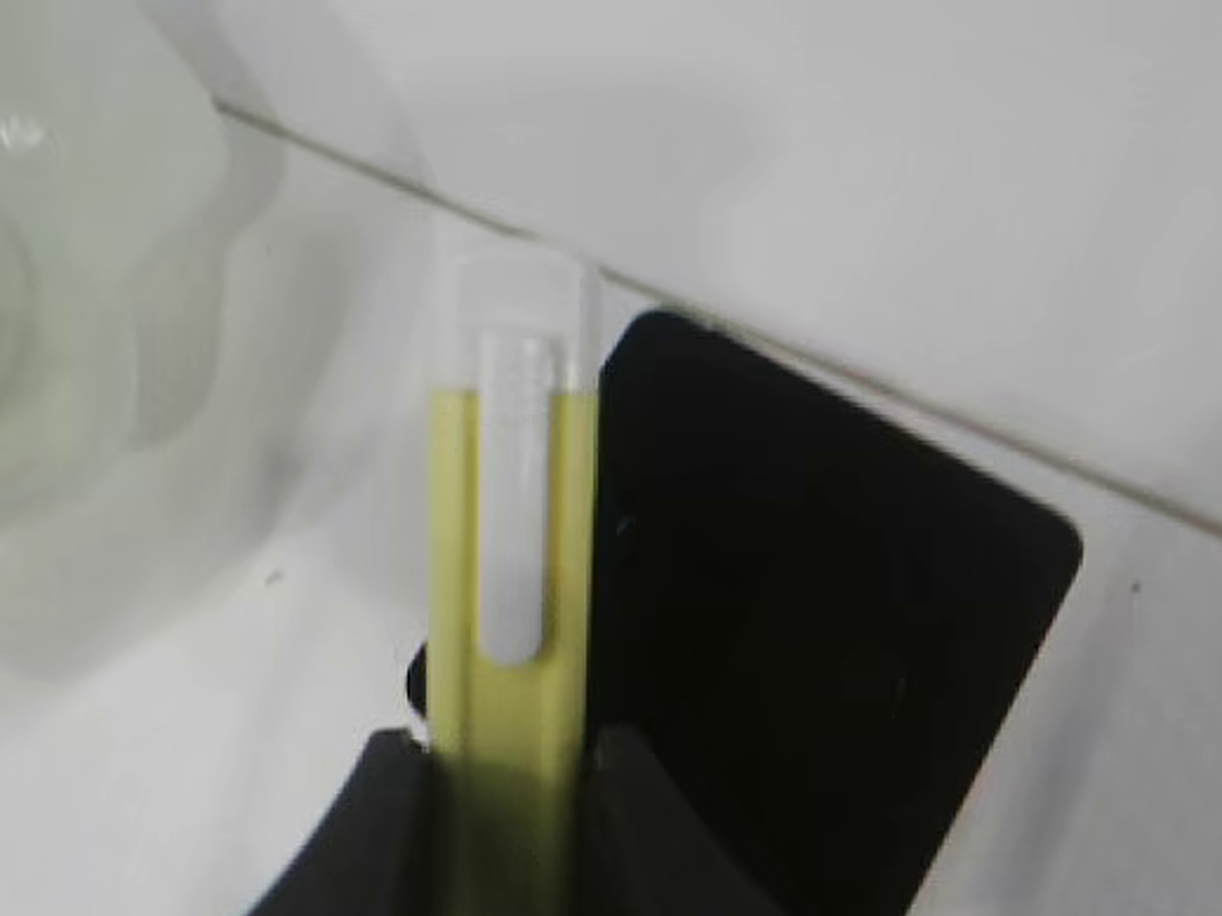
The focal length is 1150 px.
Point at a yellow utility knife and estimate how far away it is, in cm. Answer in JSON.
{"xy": [516, 382], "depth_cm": 9.9}
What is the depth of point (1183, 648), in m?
0.261
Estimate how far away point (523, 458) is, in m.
0.101
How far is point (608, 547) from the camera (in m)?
0.177
